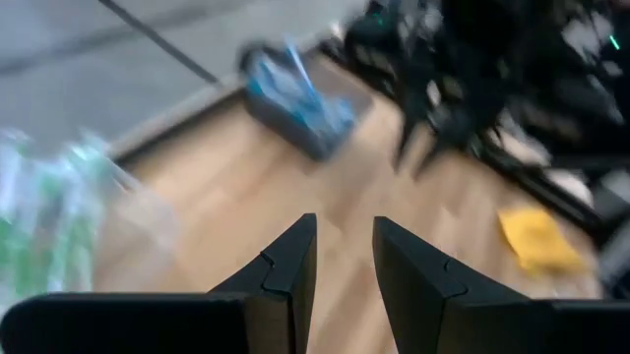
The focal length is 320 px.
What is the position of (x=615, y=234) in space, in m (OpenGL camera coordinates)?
(0.614, -0.113, -0.649)

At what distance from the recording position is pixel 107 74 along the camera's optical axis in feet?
5.373

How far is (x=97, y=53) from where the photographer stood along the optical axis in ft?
5.573

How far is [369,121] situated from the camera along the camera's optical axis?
0.664 meters

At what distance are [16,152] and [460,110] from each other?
378mm

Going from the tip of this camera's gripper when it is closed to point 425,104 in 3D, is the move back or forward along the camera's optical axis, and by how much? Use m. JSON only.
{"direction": "forward", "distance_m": 0.124}

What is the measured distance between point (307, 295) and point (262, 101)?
473 millimetres

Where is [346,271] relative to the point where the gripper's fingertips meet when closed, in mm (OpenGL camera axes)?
(31, -109, -332)

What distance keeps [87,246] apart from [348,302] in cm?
30.2

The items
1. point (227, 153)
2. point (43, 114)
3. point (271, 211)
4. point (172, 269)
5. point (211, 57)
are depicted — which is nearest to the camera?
point (172, 269)

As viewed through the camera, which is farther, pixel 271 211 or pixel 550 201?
pixel 550 201

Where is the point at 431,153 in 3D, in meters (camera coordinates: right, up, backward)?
(0.082, 0.018, -0.227)

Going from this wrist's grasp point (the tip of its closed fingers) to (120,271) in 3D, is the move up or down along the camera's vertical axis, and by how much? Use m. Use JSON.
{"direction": "down", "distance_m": 0.081}

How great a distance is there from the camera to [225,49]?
211.0cm

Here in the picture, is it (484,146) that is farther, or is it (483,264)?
(484,146)

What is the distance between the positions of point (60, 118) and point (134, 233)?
1414mm

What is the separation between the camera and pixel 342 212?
1.638 feet

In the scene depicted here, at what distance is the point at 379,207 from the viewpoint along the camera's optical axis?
0.531 m

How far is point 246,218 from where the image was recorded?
0.437m

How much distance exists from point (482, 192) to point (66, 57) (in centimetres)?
199.5

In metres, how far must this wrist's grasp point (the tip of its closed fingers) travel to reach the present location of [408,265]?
0.037

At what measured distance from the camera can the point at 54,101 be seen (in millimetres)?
1431

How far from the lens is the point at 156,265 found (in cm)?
36.2

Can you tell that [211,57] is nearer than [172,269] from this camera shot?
No

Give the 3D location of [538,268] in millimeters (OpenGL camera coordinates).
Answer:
(394, -158, -559)

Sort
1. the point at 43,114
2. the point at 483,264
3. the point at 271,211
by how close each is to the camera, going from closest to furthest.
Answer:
the point at 271,211 < the point at 483,264 < the point at 43,114

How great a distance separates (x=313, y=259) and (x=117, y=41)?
221.4 centimetres
